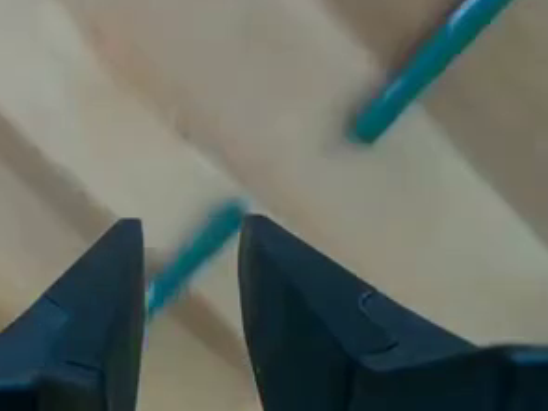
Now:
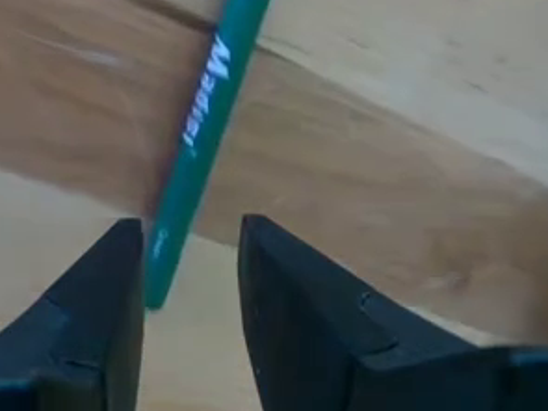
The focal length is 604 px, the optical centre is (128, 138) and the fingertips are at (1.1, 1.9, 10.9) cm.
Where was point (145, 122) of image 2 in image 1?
out of view
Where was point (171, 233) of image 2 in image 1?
[408, 85]
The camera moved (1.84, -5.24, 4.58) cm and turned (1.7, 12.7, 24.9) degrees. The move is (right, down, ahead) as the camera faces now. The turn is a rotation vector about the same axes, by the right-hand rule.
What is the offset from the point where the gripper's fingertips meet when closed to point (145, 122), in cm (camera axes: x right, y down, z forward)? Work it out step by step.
Same point in image 1: out of view, so can't triangulate
Estimated depth ≈ 12.7 cm
Right of the camera = (x - centre x) * depth / focal length = (145 - 128) * 12.7 / 604 = 0.4 cm
Down from the camera = (y - centre y) * depth / focal length = (122 - 138) * 12.7 / 604 = -0.3 cm
From the fingertips = (right, down, depth) - fingertips = (0.4, -0.3, 12.7) - (1.1, 1.9, 10.9) = (-0.7, -2.2, 1.8) cm
Between the fingers? no
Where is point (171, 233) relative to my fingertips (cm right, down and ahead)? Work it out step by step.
Same point in image 1: (408, 85)
Lens distortion: small
With the camera's turn undone = (408, 85) rotated by (-1.7, -12.7, -24.9) degrees = (221, 28)
Disparity in y = 28 - 233 = -205 px
Pixels from centre = 28 - 138 = -110 px
Depth = (focal length * move down - pixels from centre * move ahead) / disparity = (604 * (-5.24) - (-110) * 4.58) / (-205) = (-3164.96 - (-503.8)) / (-205) = -2661.16 / (-205) = 13.0 cm
Right of the camera = (x - centre x) * depth / focal length = (171 - 128) * 13.0 / 604 = 0.9 cm
Down from the camera = (y - centre y) * depth / focal length = (233 - 138) * 13.0 / 604 = 2.0 cm
From the fingertips = (right, down, depth) - fingertips = (0.9, 2.0, 13.0) - (1.1, 1.9, 10.9) = (-0.2, 0.1, 2.1) cm
Between the fingers? no
